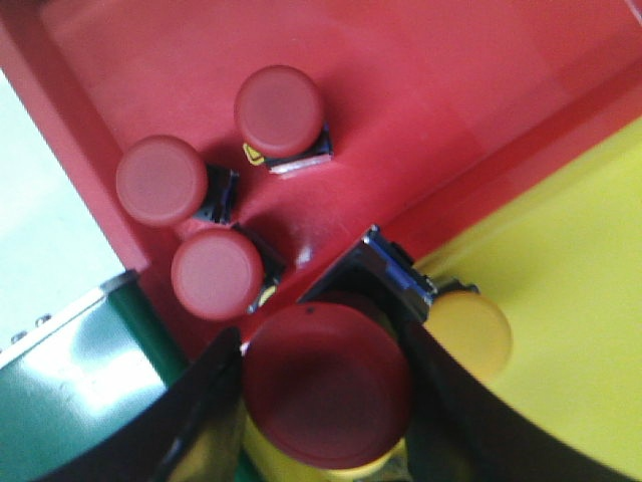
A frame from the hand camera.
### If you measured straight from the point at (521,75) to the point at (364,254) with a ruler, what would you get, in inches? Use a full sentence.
The direct distance between the point at (521,75) and the point at (364,254) works out to 7.6 in.

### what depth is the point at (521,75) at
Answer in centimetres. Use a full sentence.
In this image, the depth of the point at (521,75) is roughly 27.7 cm.

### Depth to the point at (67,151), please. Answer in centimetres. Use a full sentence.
In this image, the depth of the point at (67,151) is roughly 25.9 cm.

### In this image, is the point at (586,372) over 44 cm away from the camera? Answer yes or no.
No.

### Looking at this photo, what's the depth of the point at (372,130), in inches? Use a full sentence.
From the lens, the point at (372,130) is about 11.0 in away.

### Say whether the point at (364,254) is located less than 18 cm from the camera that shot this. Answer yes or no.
Yes.

